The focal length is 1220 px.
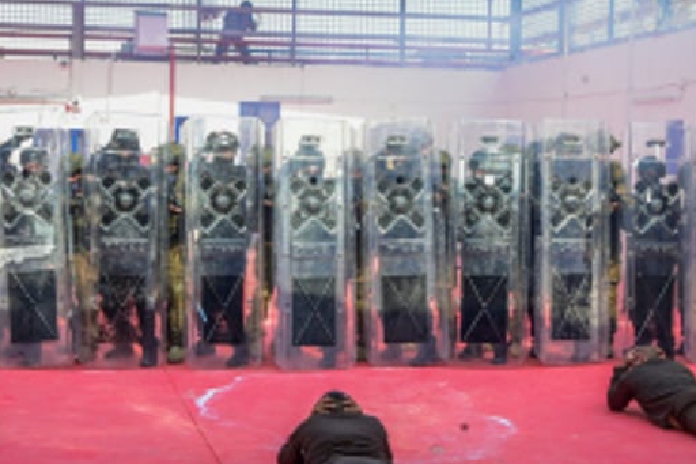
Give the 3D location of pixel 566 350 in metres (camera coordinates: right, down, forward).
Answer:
(1.96, 1.06, 11.00)

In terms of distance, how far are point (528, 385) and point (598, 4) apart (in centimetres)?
1187

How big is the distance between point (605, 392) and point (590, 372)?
96cm

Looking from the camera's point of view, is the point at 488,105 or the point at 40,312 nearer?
the point at 40,312

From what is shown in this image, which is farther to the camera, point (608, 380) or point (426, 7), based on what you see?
point (426, 7)

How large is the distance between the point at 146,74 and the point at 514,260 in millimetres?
13273

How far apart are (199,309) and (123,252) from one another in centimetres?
81

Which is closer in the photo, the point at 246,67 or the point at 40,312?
the point at 40,312

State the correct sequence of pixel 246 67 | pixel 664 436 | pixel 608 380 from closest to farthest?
pixel 664 436
pixel 608 380
pixel 246 67

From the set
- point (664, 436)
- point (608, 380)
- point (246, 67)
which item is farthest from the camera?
point (246, 67)

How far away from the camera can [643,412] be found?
8.71 meters

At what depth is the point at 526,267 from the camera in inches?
430

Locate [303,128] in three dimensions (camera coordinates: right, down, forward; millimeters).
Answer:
(-391, -908, 10757)

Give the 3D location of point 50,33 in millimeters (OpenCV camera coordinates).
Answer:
(-5515, -3684, 22544)

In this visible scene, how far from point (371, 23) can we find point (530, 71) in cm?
350

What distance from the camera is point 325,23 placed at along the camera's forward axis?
78.9ft

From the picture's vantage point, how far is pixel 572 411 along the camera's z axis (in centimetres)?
883

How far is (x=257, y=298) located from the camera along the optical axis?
10476 millimetres

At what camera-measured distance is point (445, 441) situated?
7904 millimetres

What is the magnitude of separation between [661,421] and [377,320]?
120 inches

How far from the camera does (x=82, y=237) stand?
10.4 meters

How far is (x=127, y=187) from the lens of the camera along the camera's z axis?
33.7 feet

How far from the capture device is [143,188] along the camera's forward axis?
33.9 feet
